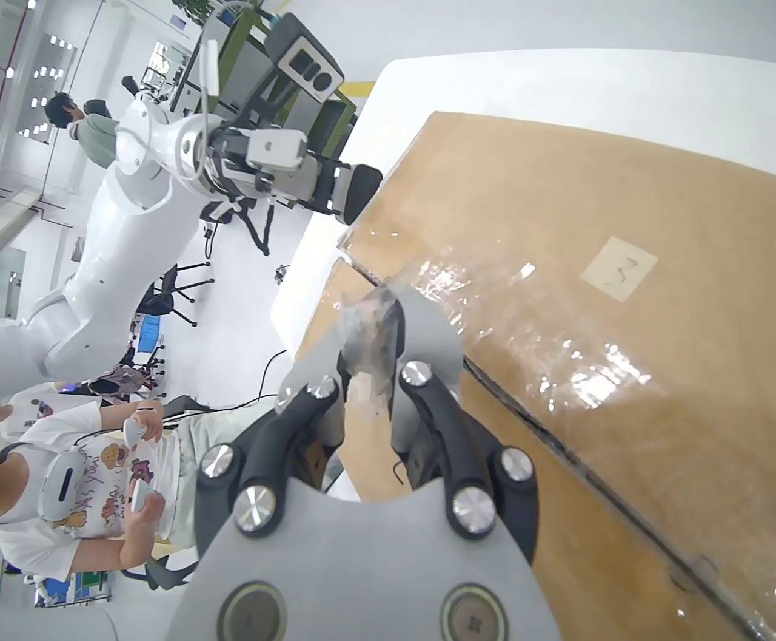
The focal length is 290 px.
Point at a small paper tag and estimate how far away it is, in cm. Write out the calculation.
Position in the image: (619, 269)
Endpoints: (601, 290), (636, 246)
Size in the image = √((636 − 601)² + (290 − 246)²) = 56 px
True size ≈ 2.1 cm
Depth = focal length × true size / size in the image = 290 × 2.1 / 56 = 10.9 cm
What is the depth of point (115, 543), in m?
0.72
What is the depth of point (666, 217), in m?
0.10
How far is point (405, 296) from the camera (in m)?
0.11
